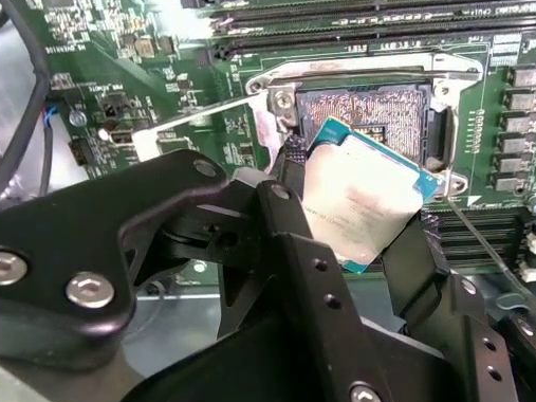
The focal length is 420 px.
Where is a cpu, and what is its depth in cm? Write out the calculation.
Location: (357, 203)
Endpoints: (305, 163), (402, 230)
Size in pixels = √((402 - 305)² + (230 - 163)²) = 118 px
Real size ≈ 4.3 cm
Depth = focal length × real size / size in pixels = 420 × 4.3 / 118 = 15.3 cm
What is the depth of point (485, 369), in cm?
8.4
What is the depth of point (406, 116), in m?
0.189
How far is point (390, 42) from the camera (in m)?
0.172
